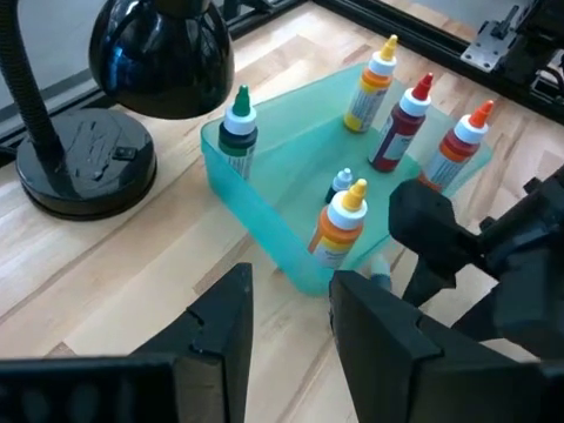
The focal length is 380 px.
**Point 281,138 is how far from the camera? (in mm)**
452 mm from the camera.

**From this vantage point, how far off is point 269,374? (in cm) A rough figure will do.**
Roughly 29 cm.

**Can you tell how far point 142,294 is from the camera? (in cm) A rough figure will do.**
Roughly 31 cm from the viewpoint.

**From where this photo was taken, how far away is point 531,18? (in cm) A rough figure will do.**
Close to 51 cm.

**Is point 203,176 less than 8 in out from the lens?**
nope

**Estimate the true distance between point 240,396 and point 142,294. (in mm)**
Roughly 262 mm in a straight line.

